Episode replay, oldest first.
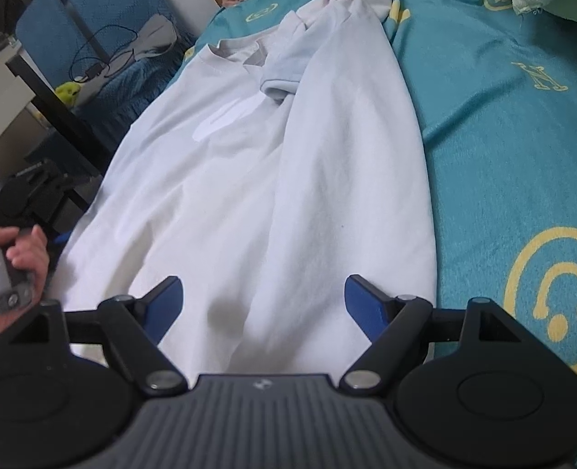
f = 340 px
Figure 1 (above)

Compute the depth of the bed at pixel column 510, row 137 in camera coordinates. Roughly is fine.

184 millimetres

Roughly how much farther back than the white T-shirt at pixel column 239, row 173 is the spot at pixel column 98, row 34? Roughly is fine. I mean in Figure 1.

771 millimetres

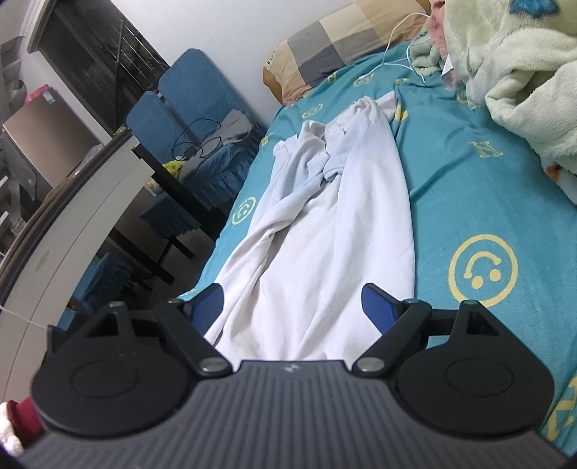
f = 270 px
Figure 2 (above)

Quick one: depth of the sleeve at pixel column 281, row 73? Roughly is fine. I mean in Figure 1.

279 millimetres

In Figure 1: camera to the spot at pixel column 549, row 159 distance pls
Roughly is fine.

164 millimetres

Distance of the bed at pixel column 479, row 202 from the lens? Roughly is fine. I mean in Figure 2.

249 millimetres

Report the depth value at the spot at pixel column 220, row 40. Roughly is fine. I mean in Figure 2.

1092 millimetres

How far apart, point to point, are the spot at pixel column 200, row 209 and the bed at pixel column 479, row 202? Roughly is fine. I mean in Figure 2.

953 millimetres

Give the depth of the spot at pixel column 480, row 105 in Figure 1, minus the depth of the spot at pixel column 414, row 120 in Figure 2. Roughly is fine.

-211 millimetres

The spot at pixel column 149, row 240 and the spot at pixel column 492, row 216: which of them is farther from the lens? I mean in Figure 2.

The spot at pixel column 149, row 240

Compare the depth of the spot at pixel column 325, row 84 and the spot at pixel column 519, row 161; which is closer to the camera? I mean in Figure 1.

The spot at pixel column 519, row 161

